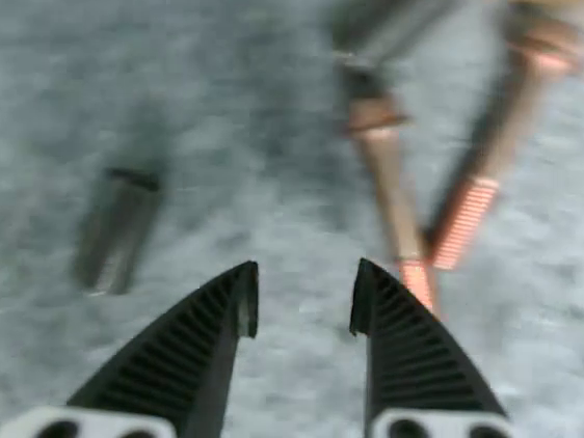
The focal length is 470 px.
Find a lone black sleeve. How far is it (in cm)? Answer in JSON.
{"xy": [117, 229], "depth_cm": 13.3}
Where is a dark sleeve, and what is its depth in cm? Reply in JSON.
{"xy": [386, 12], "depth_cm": 12.4}
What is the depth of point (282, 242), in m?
0.145
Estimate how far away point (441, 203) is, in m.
0.142
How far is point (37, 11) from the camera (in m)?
0.140
